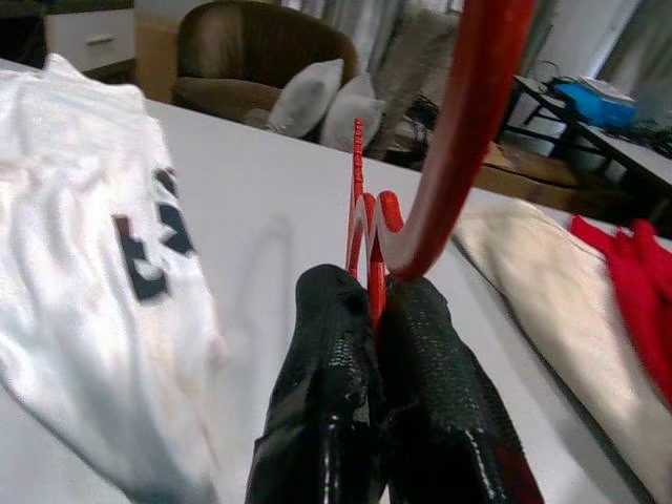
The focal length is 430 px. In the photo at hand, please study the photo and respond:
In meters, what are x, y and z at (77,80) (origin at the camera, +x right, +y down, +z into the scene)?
(-0.313, -0.201, 0.515)

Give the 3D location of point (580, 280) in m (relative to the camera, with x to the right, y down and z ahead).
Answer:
(0.204, 0.029, 0.352)

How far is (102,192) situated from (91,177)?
22mm

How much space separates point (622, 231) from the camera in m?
0.543

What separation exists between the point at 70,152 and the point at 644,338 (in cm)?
46.7

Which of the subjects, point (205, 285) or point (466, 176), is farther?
point (205, 285)

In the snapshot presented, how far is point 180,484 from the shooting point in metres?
0.177

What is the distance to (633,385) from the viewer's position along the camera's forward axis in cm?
27.0

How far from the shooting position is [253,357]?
0.243m

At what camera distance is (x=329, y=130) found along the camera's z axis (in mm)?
1173

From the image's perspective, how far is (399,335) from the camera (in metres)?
0.070

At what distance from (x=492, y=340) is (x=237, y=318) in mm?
184

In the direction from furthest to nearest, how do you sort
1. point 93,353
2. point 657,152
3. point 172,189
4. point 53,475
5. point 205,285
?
point 657,152 → point 172,189 → point 205,285 → point 93,353 → point 53,475

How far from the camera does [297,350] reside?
0.225 feet

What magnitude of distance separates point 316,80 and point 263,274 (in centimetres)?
94.3

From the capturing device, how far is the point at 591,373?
0.268 meters

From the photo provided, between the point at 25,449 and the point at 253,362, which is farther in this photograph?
the point at 253,362

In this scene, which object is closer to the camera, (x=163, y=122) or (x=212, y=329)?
(x=212, y=329)

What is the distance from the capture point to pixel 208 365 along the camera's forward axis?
9.07 inches

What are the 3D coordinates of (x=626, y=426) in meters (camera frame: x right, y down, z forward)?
(0.166, 0.103, 0.241)

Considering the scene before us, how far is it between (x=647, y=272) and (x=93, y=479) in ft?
1.495

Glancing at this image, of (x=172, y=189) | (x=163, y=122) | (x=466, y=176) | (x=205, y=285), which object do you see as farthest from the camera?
(x=163, y=122)

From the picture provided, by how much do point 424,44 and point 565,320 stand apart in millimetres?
1019
